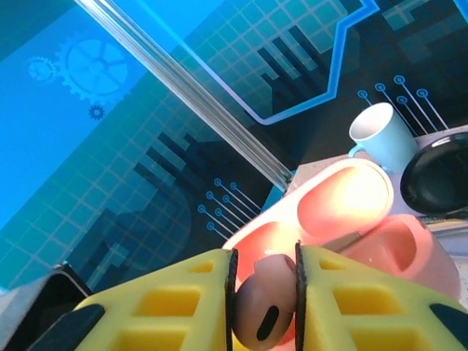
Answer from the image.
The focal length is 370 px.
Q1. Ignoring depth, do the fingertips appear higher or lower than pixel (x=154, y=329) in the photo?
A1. Higher.

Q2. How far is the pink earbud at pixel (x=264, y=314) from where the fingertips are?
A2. 1.4 cm.

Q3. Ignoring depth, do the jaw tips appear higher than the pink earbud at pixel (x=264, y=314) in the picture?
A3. Yes.

